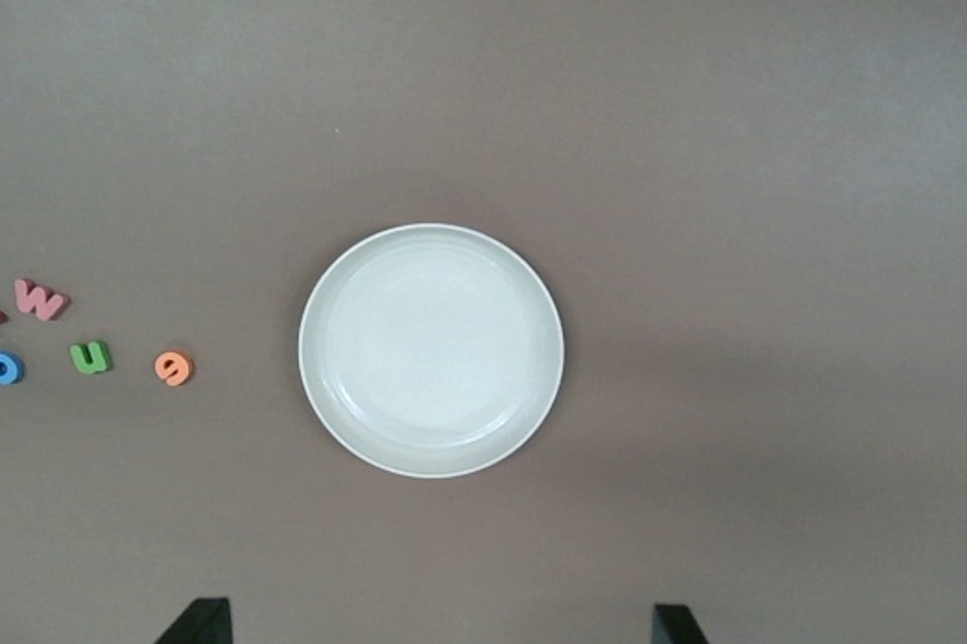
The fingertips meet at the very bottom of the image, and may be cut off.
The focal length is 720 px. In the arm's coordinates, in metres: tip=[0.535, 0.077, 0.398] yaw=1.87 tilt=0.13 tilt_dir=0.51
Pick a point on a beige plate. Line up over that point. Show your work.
Beige plate: pixel (430, 351)
Spot straight below the gripper: (461, 310)
Gap right in the image: about -0.025 m
Gap up in the image: about -0.032 m
Image right, in the arm's axes = (cos(yaw), sin(yaw)) = (cos(1.87), sin(1.87)) = (-0.295, 0.956)
Image up, in the arm's axes = (-sin(yaw), cos(yaw)) = (-0.956, -0.295)
Move = gap right * image right + gap up * image up = -0.025 * (-0.295, 0.956) + (-0.032) * (-0.956, -0.295) = (0.038, -0.014) m
New position = tip + move = (0.535, 0.077) + (0.038, -0.014) = (0.573, 0.063) m
Distance to move = sqrt(0.038^2 + (-0.014)^2) = 0.040 m
Lined up already (within 0.02 m)? 0.040 >= 0.02, so no
